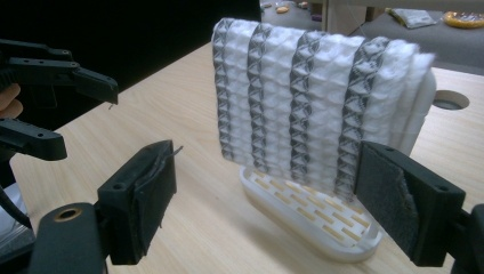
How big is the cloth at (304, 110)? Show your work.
Real size ≈ 13.5 cm
Edges: (217, 99), (407, 123)
Size in the image = √((407 - 217)² + (123 - 99)²) = 192 px
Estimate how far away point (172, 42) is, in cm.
125.9
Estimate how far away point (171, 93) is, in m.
0.51
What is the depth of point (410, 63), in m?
0.11
